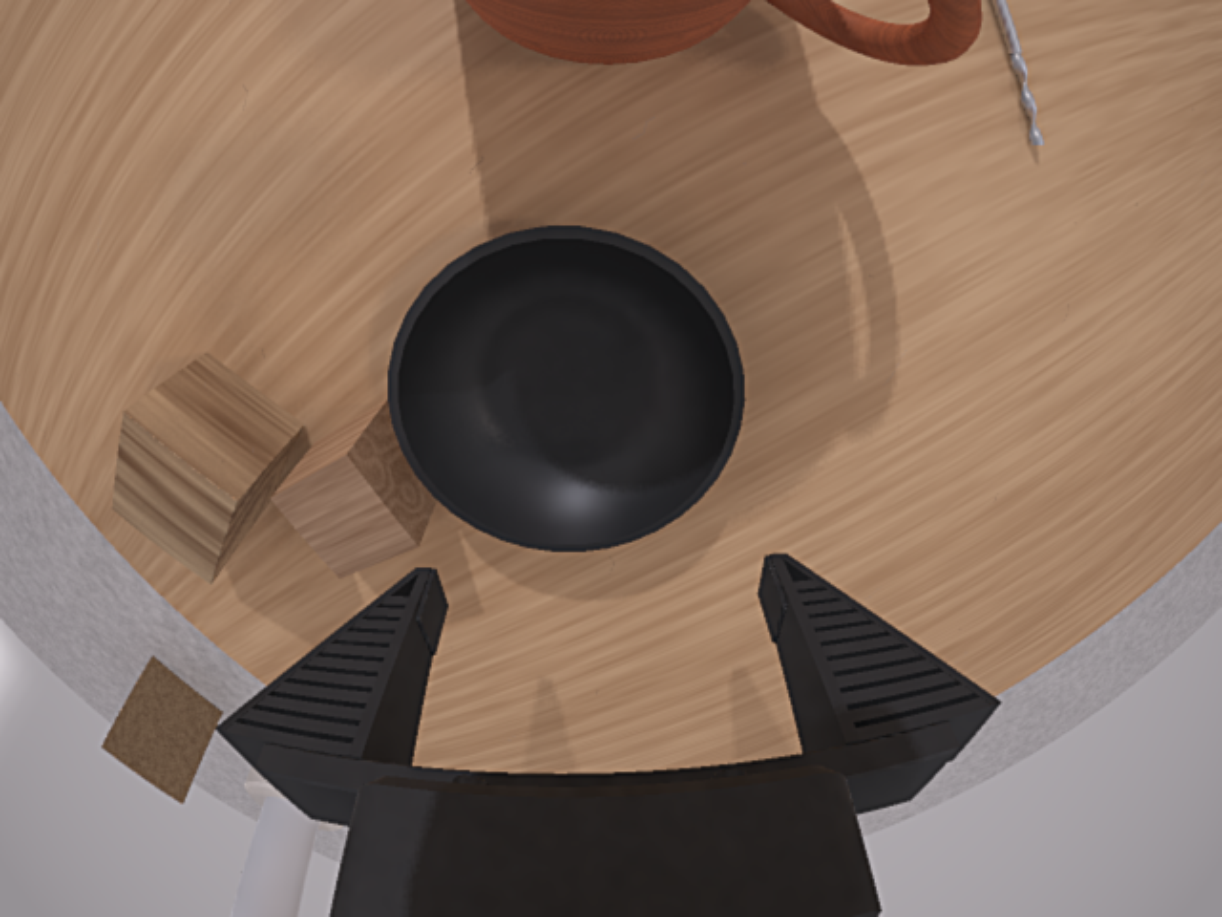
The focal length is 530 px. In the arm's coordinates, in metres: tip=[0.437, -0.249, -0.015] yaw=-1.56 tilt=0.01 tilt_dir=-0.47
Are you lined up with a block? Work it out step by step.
Block: at (358, 495)
Spot straight below the gripper: (598, 444)
Offset right in the picture: about -0.068 m
Offset up in the picture: about 0.005 m (as if seen from straight overhead; perspective puts the point's pixel below the landing spot)
Picture right, in the arm's axes = (cos(yaw), sin(yaw)) = (cos(-1.56), sin(-1.56)) = (0.011, -1.000)
Picture up, in the arm's axes = (-sin(yaw), cos(yaw)) = (1.000, 0.011)
Move = offset right * picture right + offset up * picture up = -0.068 * (0.011, -1.000) + 0.005 * (1.000, 0.011) = (0.004, 0.068) m
Target = tip + move = (0.437, -0.249) + (0.004, 0.068) = (0.441, -0.181) m
Length of the move = sqrt(0.004^2 + 0.068^2) = 0.068 m
Lined up (within 0.02 m)? 0.068 >= 0.02, so no
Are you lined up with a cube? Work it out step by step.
Cube: at (201, 463)
Spot straight below the gripper: (598, 444)
Offset right in the picture: about -0.114 m
Offset up in the picture: about 0.023 m (as if seen from straight overhead; perspective puts the point's pixel below the landing spot)
Picture right, in the arm's axes = (cos(yaw), sin(yaw)) = (cos(-1.56), sin(-1.56)) = (0.011, -1.000)
Picture up, in the arm's axes = (-sin(yaw), cos(yaw)) = (1.000, 0.011)
Move = offset right * picture right + offset up * picture up = -0.114 * (0.011, -1.000) + 0.023 * (1.000, 0.011) = (0.022, 0.114) m
Target = tip + move = (0.437, -0.249) + (0.022, 0.114) = (0.459, -0.135) m
Length of the move = sqrt(0.022^2 + 0.114^2) = 0.116 m
Lined up (within 0.02 m)? 0.116 >= 0.02, so no
